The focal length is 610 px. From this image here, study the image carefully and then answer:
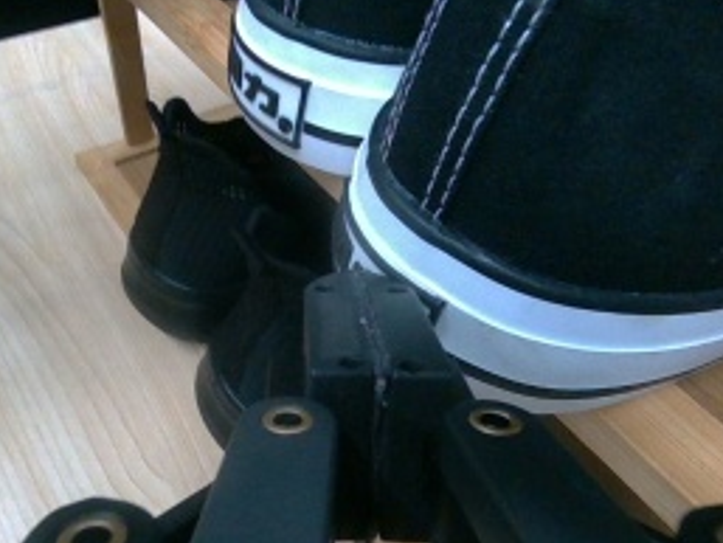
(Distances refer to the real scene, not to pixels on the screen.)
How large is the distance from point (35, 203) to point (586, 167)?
370mm

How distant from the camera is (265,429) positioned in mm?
72

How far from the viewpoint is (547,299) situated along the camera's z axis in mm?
124

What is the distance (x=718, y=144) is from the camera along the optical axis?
0.109m

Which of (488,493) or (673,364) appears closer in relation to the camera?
(488,493)

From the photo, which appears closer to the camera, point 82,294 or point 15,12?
point 82,294

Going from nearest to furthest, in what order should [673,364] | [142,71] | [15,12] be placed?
[673,364] < [142,71] < [15,12]

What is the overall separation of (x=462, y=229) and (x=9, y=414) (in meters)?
0.268

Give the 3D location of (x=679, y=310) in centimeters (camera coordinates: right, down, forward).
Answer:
(6.0, 0.8, 12.4)

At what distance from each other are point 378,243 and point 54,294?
0.280 meters

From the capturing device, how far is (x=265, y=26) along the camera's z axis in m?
0.145

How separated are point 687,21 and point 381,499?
3.36 inches

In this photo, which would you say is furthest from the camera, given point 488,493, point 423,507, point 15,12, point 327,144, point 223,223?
point 15,12

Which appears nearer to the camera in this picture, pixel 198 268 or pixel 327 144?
pixel 327 144

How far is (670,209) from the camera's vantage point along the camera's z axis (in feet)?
0.374

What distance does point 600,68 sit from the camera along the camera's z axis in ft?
0.348

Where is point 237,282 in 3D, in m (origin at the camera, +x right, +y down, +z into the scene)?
(-0.061, 0.006, 0.295)

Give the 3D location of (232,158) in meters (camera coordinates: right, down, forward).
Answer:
(-0.055, -0.048, 0.257)

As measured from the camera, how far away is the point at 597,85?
0.353ft

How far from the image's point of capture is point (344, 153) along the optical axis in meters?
0.151

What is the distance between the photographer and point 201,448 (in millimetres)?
296

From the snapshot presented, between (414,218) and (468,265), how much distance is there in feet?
0.049

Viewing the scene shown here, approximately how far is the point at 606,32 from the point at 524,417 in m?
0.065
